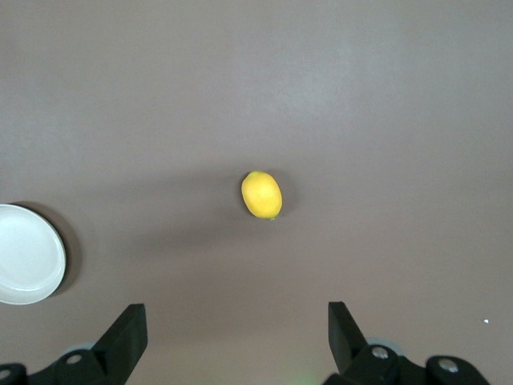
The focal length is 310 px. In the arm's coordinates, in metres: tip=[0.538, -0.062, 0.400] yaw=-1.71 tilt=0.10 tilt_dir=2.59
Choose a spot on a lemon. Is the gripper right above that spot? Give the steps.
Lemon: pixel (260, 188)
Going straight down, the gripper lands at: (257, 186)
Error right in the picture: about 0.005 m
Error up in the picture: about -0.004 m
Picture right, in the arm's axes = (cos(yaw), sin(yaw)) = (cos(-1.71), sin(-1.71)) = (-0.139, -0.990)
Picture up, in the arm's axes = (-sin(yaw), cos(yaw)) = (0.990, -0.139)
Move = error right * picture right + error up * picture up = 0.005 * (-0.139, -0.990) + (-0.004) * (0.990, -0.139) = (-0.005, -0.004) m
Target = tip + move = (0.538, -0.062) + (-0.005, -0.004) = (0.533, -0.066) m
Distance to move = sqrt((-0.005)^2 + (-0.004)^2) = 0.006 m
Lined up (within 0.02 m)? 0.006 < 0.02, so yes
